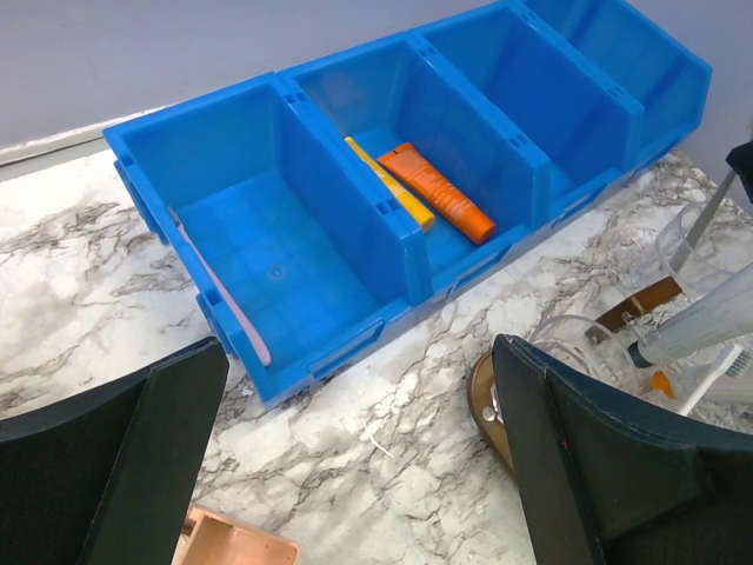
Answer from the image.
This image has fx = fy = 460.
Is the blue bin at (301,241) on the gripper's right or left side? -> left
The orange tube at (404,159): left or right of the hand? -> right
Tell me whether the jaws would still fall short of the orange tube at (404,159) once pushed 50 centimeters along their axis. -> nope
What's the lateral misalignment of the toothbrush at (733,361) relative to the jaws in centimeters? -> 24.2 to the right
How much distance separates the camera from the toothbrush at (733,361) in centimeters? Leave out the unit. -> 30.3
How far forward until the jaws are level with the blue bin at (301,241) in centimeters? Leave out the unit. -> 24.9
